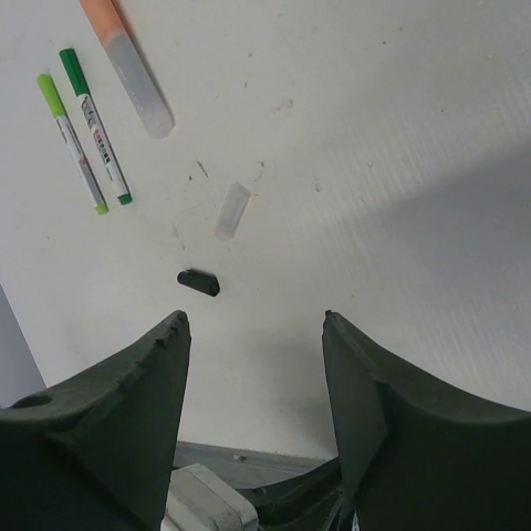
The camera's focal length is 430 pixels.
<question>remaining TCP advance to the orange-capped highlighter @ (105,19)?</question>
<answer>Estimated 245 mm.</answer>
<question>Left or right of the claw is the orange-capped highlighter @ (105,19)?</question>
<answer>Looks like left.</answer>
